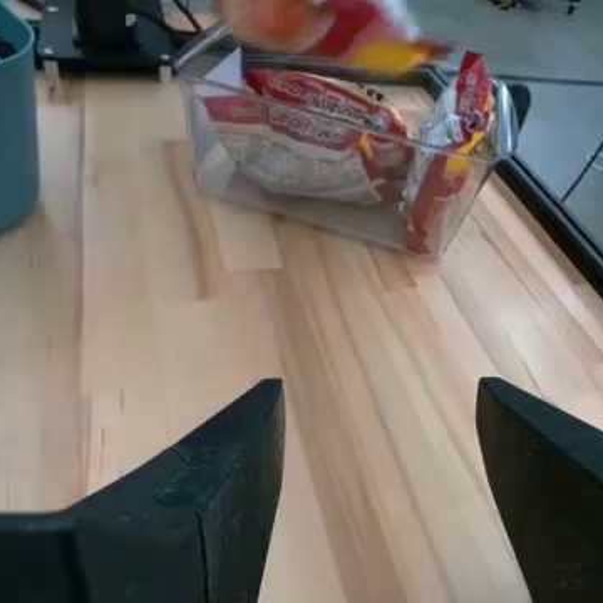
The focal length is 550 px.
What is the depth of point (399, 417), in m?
0.324
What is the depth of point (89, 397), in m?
0.294
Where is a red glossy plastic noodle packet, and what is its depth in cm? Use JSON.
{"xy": [453, 131], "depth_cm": 38.2}
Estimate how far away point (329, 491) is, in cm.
28.3
